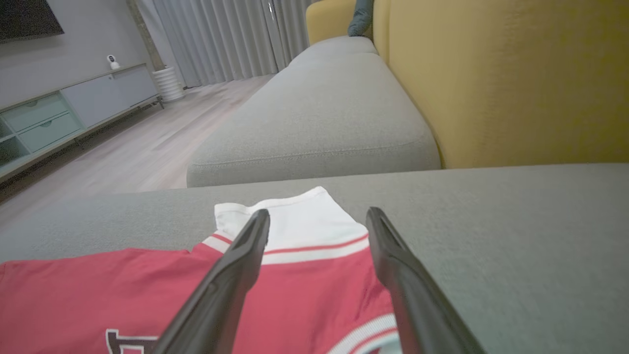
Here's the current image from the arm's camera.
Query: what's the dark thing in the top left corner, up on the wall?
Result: It looks like a wall-mounted TV screen, only partly in view.
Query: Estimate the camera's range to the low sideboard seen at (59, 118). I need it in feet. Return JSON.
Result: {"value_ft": 5.7}
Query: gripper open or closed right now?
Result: The gripper is open, with a clear gap between its two fingers.
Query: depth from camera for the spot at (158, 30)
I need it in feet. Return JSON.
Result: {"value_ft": 9.9}
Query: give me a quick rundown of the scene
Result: It's a living room seen from over a grey sofa with mustard-yellow backrests, and a red and white piece of clothing lies on the seat in front of the gripper. Behind it are a pale wood-look floor, a low cabinet along the left wall, a ribbed white pot and grey curtains.
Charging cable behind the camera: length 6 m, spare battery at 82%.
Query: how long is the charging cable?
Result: 6 m
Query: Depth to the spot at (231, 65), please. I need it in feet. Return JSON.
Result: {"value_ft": 11.1}
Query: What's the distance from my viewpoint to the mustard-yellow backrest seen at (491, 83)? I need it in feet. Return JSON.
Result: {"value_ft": 1.1}
